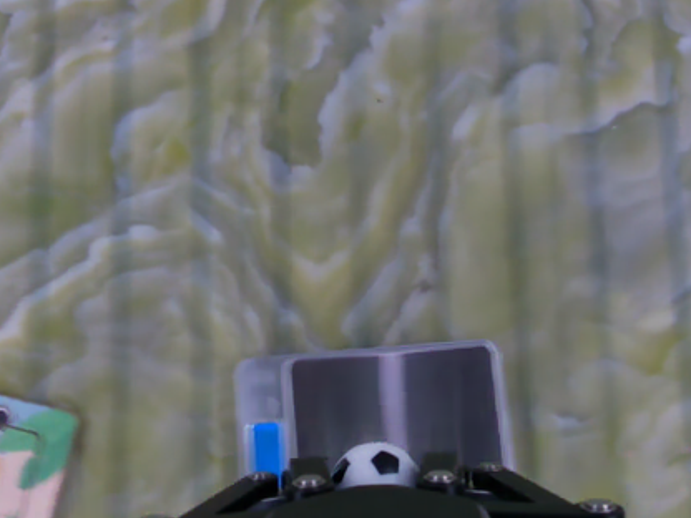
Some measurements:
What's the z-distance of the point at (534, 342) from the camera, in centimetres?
38.0cm

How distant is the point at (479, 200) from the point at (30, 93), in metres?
0.244m

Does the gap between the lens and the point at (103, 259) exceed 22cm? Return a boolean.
true

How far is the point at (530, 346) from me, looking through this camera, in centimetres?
38.0cm

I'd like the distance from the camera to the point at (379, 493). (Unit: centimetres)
12.9cm

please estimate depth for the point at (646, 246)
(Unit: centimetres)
38.5cm

